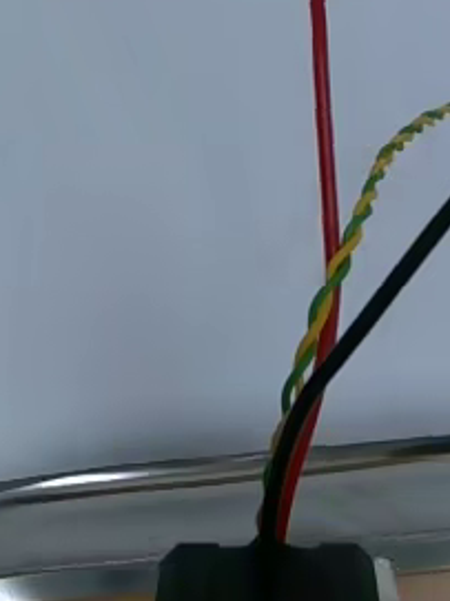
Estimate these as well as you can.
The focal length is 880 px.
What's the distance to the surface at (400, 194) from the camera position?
~23.3 cm
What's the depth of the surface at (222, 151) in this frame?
~23.5 cm
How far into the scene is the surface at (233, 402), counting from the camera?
~25.9 cm
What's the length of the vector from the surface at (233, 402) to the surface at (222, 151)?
~7.2 cm
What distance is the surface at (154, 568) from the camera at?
~24.9 cm
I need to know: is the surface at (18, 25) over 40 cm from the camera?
no
